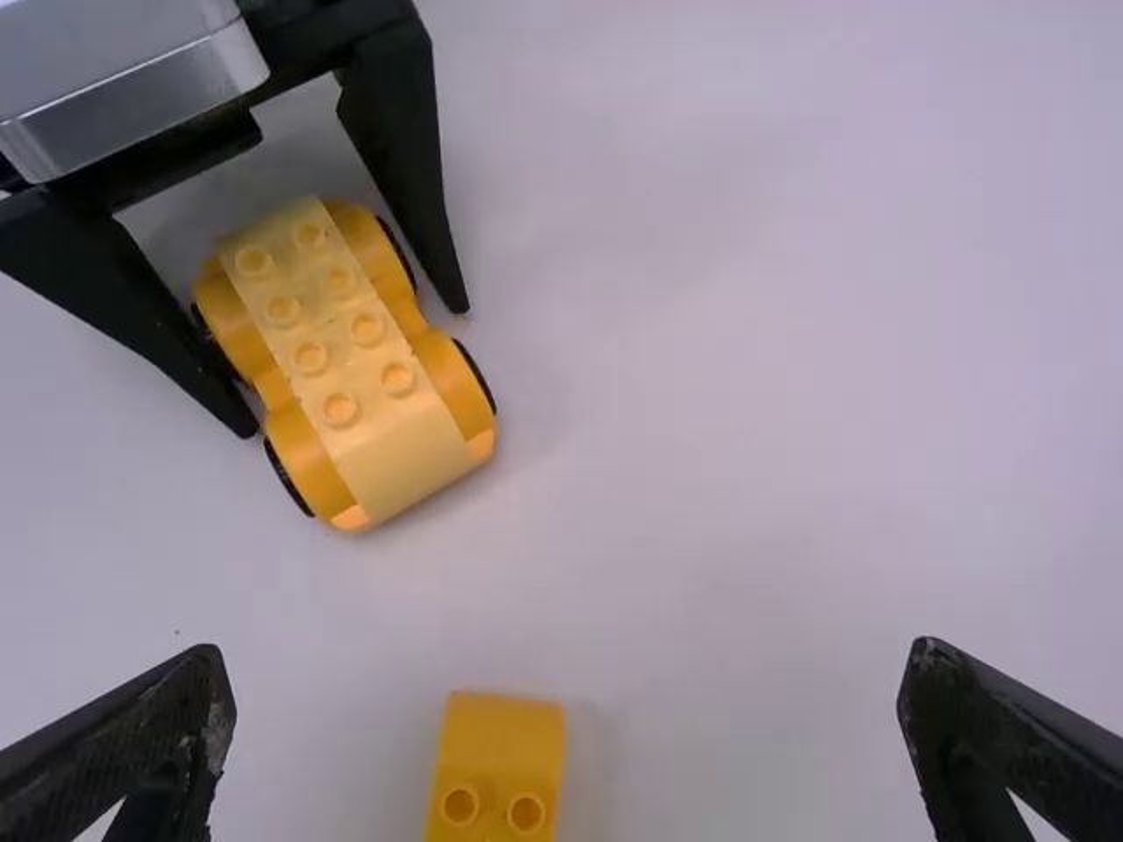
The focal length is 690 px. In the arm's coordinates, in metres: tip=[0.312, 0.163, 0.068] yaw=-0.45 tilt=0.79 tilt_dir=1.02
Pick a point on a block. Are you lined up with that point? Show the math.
Block: pixel (497, 758)
Going straight down, the gripper lands at: (534, 674)
Offset right in the image ~ -0.010 m
Offset up in the image ~ -0.019 m
Image right, in the arm's axes = (cos(yaw), sin(yaw)) = (cos(-0.45), sin(-0.45)) = (0.900, -0.435)
Image up, in the arm's axes = (-sin(yaw), cos(yaw)) = (0.435, 0.900)
Move = offset right * image right + offset up * image up = -0.010 * (0.900, -0.435) + (-0.019) * (0.435, 0.900) = (-0.017, -0.013) m
Goal = tip + move = (0.312, 0.163) + (-0.017, -0.013) = (0.295, 0.150) m
Length of the move = sqrt((-0.017)**2 + (-0.013)**2) = 0.021 m
Lined up (within 0.02 m)? 0.021 >= 0.02, so no
